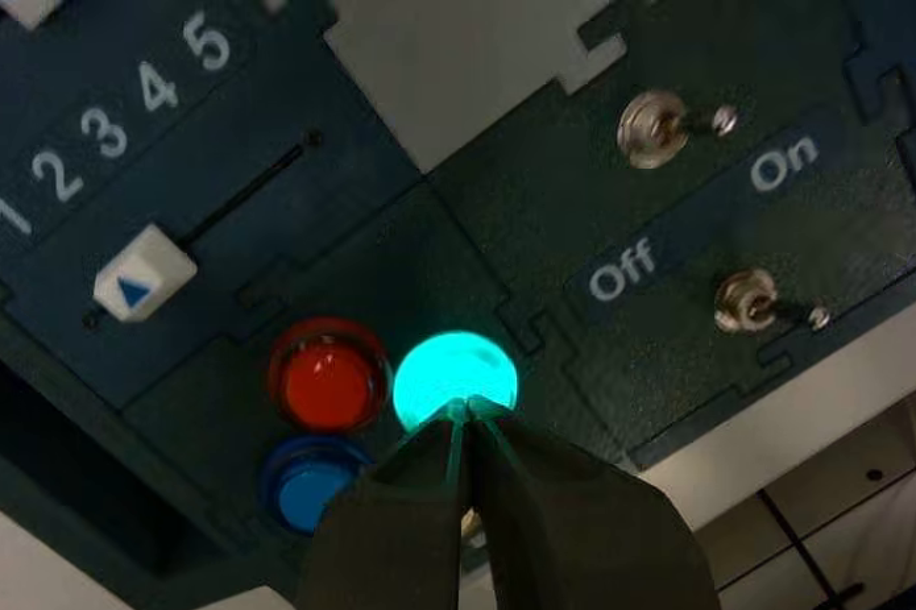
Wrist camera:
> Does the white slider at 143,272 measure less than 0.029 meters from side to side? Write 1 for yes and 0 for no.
1
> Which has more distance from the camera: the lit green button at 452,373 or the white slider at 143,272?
Probably the lit green button.
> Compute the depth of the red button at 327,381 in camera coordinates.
Around 14.3 centimeters.
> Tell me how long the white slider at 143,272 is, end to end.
That's around 2.0 centimeters.
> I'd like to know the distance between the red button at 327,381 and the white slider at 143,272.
About 4.9 centimeters.
